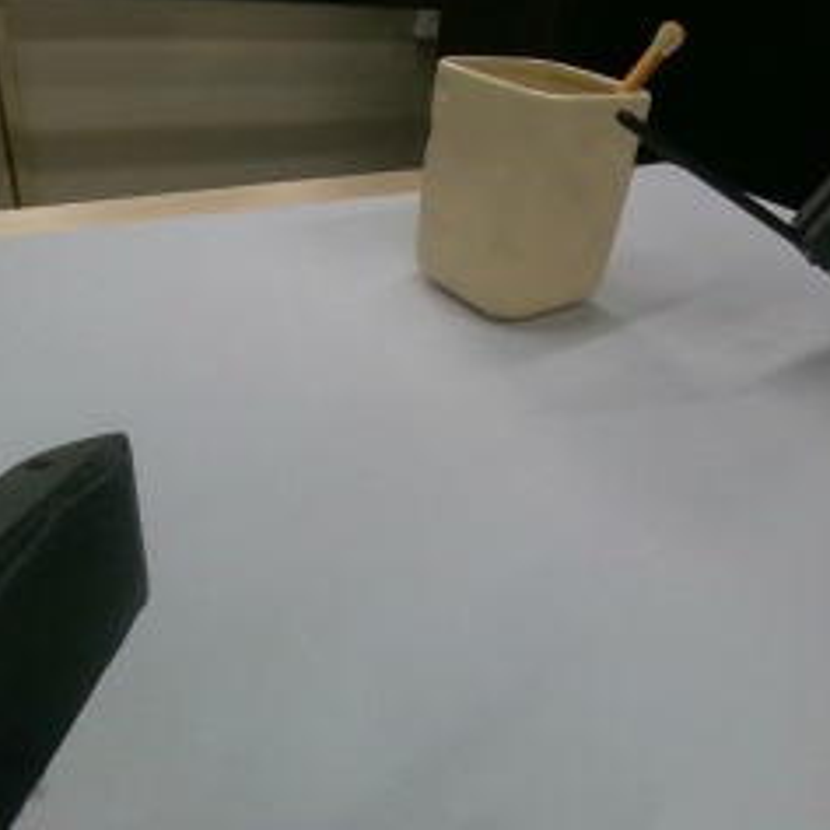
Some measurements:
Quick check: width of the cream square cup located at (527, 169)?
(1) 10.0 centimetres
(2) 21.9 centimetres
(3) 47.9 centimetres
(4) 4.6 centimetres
1
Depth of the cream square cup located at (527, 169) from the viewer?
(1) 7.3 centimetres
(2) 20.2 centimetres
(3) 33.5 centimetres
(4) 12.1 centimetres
3
